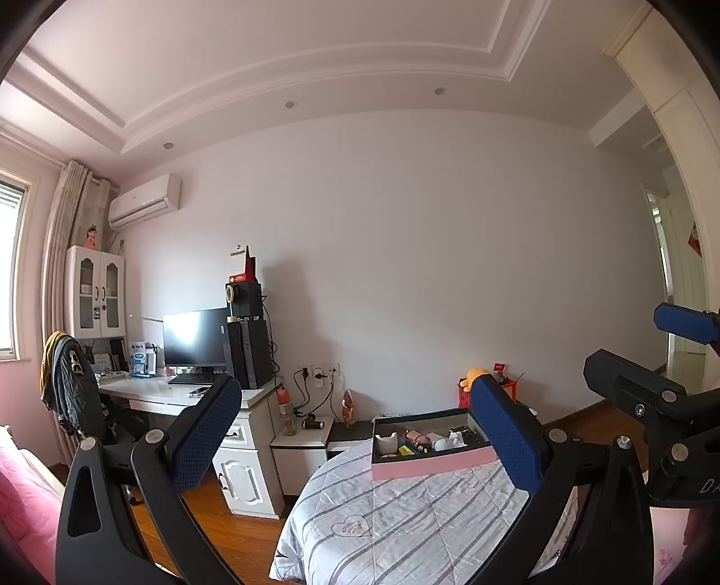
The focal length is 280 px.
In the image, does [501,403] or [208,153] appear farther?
[208,153]

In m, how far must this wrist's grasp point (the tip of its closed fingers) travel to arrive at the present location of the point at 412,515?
0.430

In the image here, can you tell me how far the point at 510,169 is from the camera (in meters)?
1.710

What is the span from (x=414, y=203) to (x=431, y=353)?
966mm

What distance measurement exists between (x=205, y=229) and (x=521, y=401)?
2.571m

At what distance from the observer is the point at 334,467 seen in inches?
22.57

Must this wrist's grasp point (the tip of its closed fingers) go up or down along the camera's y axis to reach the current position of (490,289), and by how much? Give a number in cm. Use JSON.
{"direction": "up", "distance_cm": 7.8}

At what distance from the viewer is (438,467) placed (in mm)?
492

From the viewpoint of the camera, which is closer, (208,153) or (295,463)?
(295,463)

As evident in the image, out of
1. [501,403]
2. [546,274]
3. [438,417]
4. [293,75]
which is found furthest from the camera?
[546,274]

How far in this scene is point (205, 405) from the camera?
85 mm

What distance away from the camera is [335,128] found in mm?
1808

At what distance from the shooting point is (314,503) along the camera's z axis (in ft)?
1.389

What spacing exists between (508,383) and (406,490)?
128.2 centimetres

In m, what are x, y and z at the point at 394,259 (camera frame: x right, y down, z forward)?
(0.255, -0.225, 1.694)

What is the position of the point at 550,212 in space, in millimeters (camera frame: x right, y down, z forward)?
(1517, -646, 1665)

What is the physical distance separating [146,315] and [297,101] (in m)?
1.996

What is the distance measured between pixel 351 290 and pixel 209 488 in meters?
1.608

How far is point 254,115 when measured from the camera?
163.9cm

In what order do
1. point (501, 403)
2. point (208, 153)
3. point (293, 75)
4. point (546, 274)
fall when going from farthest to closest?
1. point (208, 153)
2. point (546, 274)
3. point (293, 75)
4. point (501, 403)

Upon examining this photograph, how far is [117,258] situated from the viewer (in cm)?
174.3

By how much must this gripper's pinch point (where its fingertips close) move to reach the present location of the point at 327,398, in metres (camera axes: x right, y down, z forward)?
(-0.158, 0.591, 1.493)

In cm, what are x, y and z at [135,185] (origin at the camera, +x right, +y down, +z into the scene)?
(-211.1, -107.4, 191.4)

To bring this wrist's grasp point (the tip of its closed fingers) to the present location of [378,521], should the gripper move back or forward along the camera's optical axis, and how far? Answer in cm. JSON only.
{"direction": "forward", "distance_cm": 22.8}

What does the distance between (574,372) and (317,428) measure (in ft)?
6.200

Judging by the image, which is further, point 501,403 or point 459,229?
point 459,229

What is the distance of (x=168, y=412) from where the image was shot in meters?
1.123
